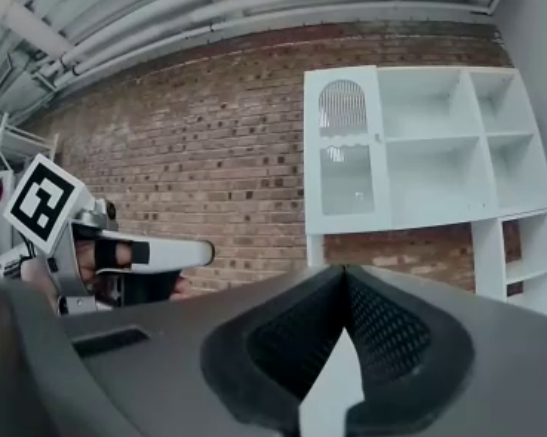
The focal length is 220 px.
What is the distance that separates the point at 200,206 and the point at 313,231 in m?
0.766

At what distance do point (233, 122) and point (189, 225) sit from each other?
25.04 inches

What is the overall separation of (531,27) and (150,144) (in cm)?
250.0

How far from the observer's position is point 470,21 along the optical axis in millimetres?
703

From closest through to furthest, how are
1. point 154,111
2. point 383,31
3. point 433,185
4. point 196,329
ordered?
point 196,329
point 433,185
point 383,31
point 154,111

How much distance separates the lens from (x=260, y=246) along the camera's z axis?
3.864 ft

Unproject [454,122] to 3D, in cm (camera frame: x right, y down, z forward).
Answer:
(80.5, -41.0, 72.3)

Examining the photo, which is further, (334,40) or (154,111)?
(154,111)

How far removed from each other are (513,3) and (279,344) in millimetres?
1860

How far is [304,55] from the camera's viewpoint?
1.116 metres

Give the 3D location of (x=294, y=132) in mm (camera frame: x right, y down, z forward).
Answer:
(94, -446, 1125)

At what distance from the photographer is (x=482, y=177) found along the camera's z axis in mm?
588

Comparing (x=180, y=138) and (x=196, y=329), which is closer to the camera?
(x=196, y=329)

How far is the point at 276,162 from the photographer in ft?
3.790

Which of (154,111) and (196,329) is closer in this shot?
(196,329)

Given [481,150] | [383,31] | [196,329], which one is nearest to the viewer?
[196,329]

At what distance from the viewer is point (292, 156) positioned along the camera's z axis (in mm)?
1124

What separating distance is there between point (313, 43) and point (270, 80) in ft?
1.204

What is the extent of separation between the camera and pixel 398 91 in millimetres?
796

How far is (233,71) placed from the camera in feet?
4.206

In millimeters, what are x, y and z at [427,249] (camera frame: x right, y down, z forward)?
(692, 183, 897)

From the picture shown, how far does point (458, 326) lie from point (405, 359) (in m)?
0.025

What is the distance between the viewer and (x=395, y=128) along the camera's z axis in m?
0.870
